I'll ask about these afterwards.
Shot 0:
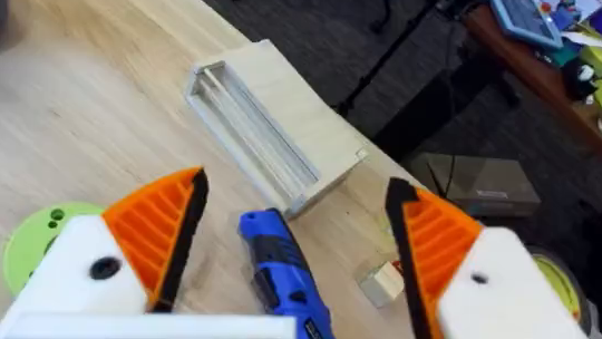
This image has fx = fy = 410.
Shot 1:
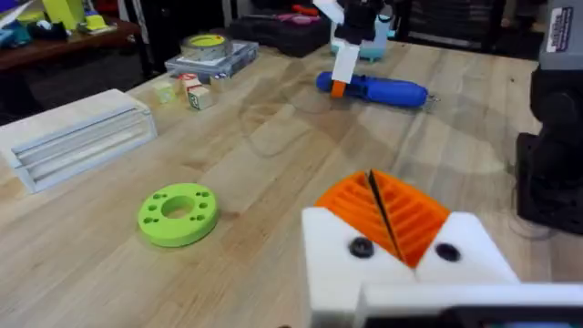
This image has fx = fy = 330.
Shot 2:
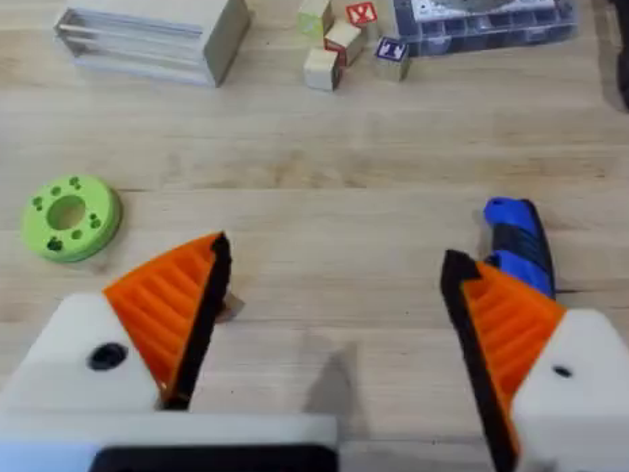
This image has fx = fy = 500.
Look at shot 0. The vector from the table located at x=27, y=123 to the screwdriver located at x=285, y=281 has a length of twenty-seven centimetres.
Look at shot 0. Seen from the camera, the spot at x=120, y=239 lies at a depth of thirteen centimetres.
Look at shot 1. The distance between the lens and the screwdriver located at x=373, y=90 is fifty-nine centimetres.
